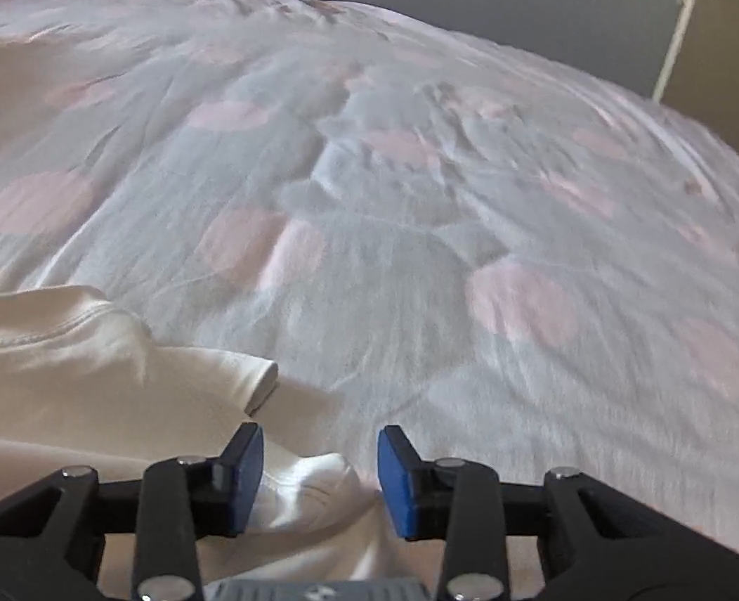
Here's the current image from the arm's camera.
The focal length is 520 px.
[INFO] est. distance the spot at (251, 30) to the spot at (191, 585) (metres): 0.741
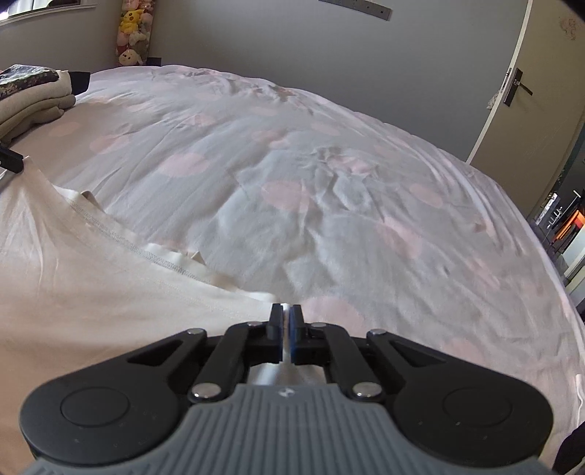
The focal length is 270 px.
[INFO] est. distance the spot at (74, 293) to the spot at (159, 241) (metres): 0.102
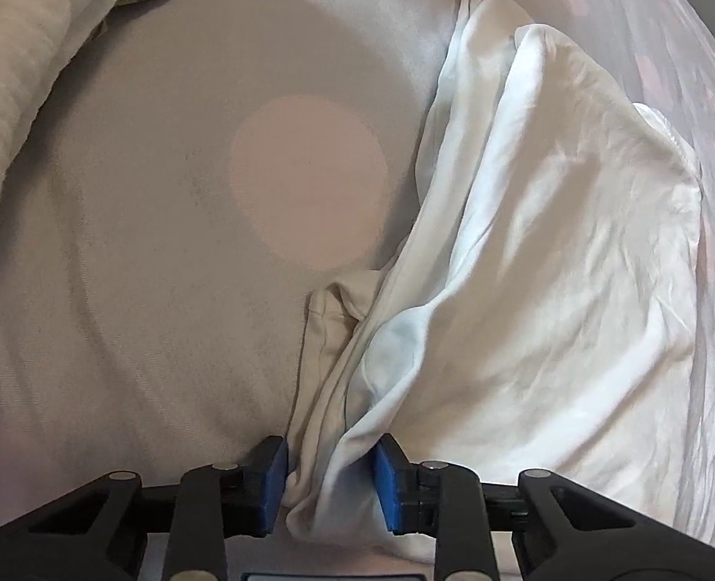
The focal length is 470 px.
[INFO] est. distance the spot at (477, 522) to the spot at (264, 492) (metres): 0.049
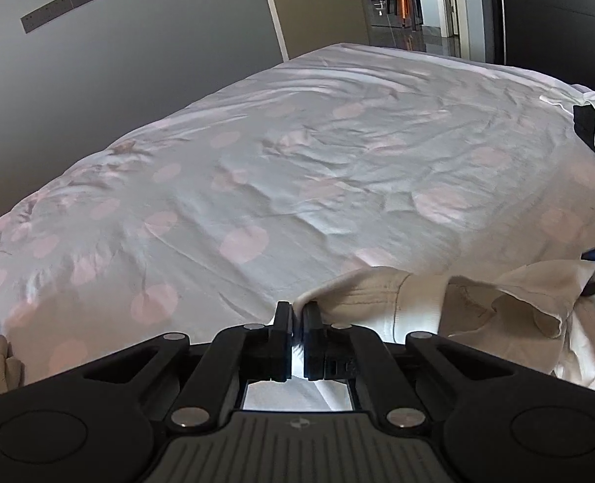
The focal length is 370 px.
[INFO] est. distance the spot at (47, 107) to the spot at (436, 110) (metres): 1.617
